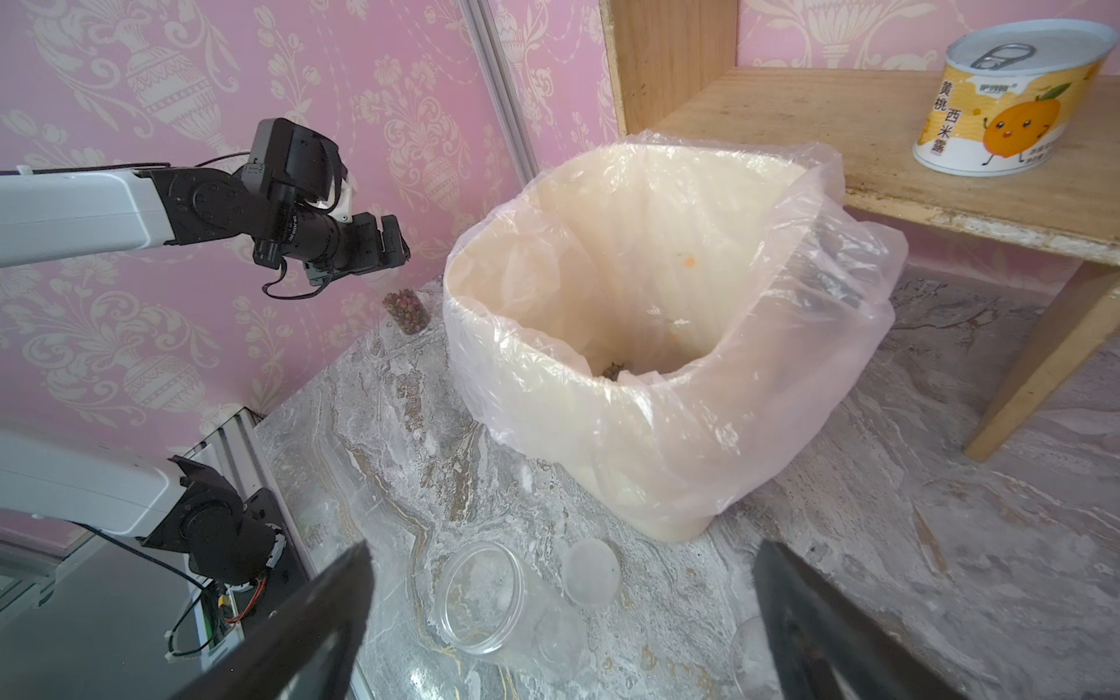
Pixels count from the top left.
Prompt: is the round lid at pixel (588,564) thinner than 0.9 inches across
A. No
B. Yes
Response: A

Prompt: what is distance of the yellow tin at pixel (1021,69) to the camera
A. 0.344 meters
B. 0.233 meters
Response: B

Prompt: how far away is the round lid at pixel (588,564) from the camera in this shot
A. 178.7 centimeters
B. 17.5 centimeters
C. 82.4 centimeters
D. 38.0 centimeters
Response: D

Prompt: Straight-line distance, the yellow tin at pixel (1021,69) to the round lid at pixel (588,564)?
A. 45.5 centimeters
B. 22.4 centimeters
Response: A

